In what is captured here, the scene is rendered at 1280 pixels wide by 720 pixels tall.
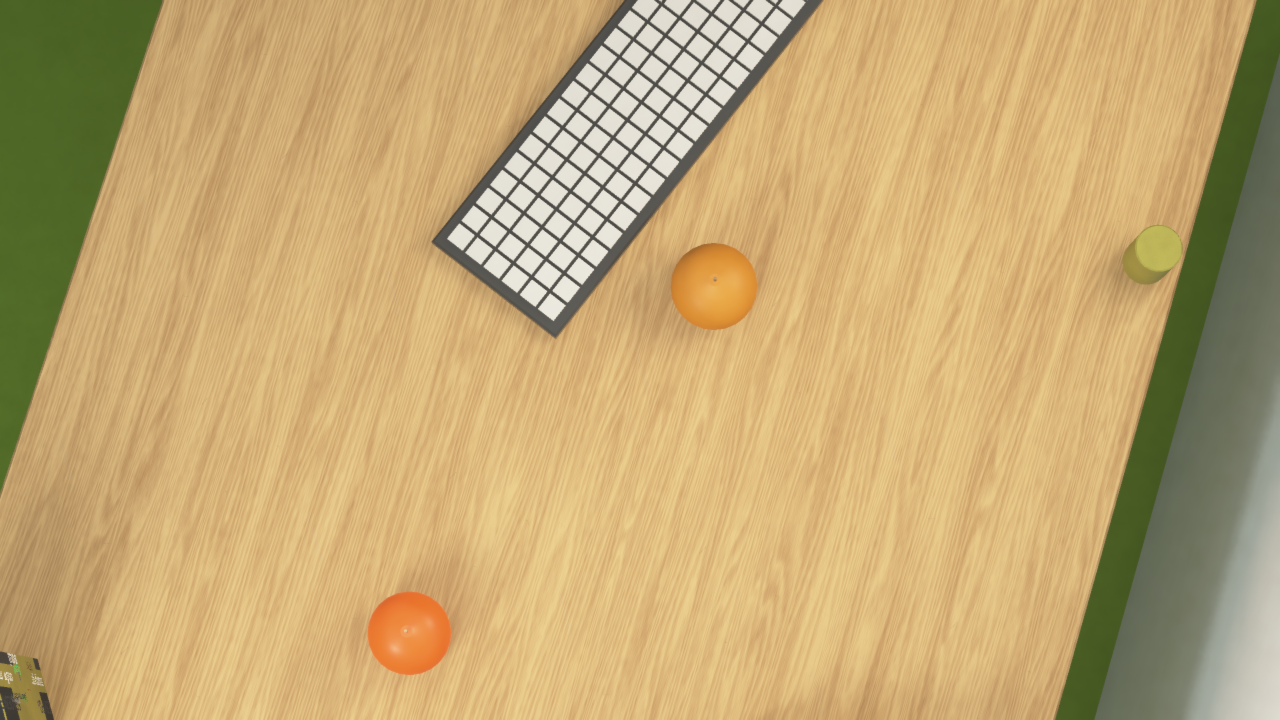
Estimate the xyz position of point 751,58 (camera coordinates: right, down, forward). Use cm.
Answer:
(9.2, -25.0, 253.6)

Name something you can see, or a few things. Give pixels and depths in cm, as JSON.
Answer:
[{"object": "keyboard", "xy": [613, 147], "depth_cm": 252.6}]

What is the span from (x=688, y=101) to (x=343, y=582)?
1.597ft

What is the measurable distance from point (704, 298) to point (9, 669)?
0.619 m

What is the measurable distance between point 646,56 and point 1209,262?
877 mm

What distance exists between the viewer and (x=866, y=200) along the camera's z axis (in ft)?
8.324

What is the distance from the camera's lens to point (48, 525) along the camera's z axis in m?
2.501

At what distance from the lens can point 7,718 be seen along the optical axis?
229.2 cm

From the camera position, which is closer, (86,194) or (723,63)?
(723,63)

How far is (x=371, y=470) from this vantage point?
250.7cm

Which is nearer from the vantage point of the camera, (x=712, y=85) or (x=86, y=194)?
(x=712, y=85)

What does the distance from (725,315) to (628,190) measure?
141 mm

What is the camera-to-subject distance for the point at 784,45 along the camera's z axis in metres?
2.542

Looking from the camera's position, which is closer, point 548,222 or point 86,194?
point 548,222

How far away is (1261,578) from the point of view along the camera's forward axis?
2417 mm

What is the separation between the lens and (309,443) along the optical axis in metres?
2.510

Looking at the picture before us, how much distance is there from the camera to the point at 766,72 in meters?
2.547

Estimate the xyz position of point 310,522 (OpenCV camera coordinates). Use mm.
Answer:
(-269, 133, 2501)
